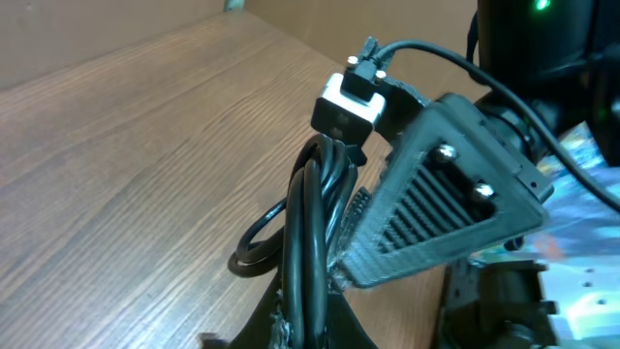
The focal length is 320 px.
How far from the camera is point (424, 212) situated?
0.421 ft

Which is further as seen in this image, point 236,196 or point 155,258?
point 236,196

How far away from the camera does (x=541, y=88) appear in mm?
182

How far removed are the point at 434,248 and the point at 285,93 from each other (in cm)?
63.1

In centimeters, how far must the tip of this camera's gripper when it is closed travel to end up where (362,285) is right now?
3.3

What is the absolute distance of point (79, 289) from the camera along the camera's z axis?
13.74 inches

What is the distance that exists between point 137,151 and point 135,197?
86 mm

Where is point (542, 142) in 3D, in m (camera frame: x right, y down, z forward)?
(0.134, -0.019, 0.180)

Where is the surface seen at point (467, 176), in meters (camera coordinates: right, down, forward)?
(0.064, 0.001, 0.128)

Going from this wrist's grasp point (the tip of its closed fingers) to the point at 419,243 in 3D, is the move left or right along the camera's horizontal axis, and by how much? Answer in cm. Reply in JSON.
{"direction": "right", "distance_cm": 4.4}

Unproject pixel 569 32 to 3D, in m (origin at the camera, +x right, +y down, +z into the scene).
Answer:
(0.136, -0.075, 0.164)

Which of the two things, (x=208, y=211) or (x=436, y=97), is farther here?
(x=436, y=97)

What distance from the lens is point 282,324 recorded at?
0.206 feet

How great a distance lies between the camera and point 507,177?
12.4 cm

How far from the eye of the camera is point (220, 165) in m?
0.52

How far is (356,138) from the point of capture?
20.4cm

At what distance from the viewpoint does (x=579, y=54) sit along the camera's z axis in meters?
0.17

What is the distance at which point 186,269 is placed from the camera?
1.308ft

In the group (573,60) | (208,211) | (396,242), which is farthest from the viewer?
(208,211)

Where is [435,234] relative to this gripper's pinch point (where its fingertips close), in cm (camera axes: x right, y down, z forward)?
(5.1, -1.0, 3.1)

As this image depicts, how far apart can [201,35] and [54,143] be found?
16.95 inches

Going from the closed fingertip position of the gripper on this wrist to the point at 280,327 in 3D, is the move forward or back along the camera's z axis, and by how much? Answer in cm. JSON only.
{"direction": "back", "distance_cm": 3.3}

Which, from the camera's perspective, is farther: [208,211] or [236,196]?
[236,196]

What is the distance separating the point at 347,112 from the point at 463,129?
0.08 metres

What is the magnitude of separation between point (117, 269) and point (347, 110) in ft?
1.14

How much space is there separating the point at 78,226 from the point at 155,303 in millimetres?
142

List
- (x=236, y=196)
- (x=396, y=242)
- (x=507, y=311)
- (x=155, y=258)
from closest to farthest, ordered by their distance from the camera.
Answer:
(x=396, y=242), (x=507, y=311), (x=155, y=258), (x=236, y=196)
